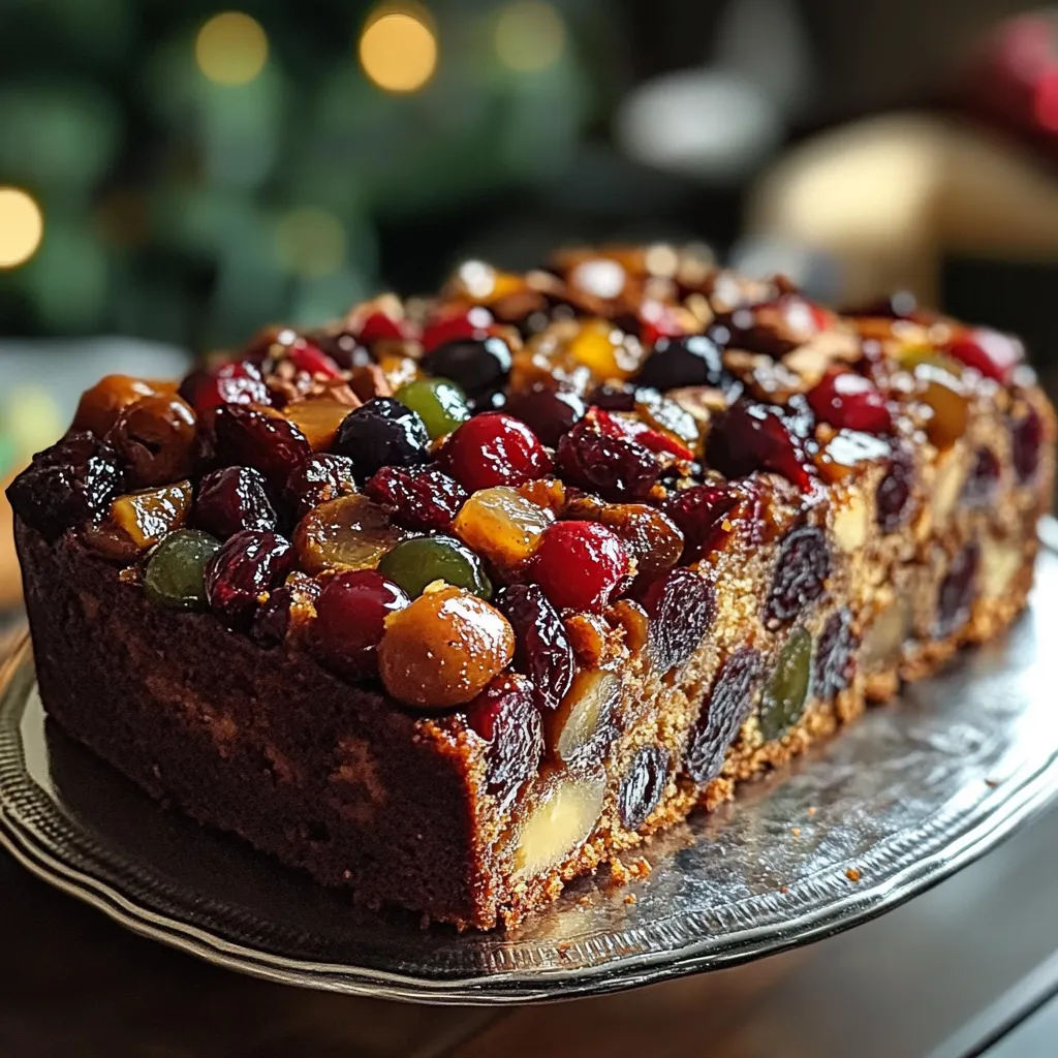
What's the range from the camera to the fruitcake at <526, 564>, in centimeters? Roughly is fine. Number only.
39
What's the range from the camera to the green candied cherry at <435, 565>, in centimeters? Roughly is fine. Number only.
38
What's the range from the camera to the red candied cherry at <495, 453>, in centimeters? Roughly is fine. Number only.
41
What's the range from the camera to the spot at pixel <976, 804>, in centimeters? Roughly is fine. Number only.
42
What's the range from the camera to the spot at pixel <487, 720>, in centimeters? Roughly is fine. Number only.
37
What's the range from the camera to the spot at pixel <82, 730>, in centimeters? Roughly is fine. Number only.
43
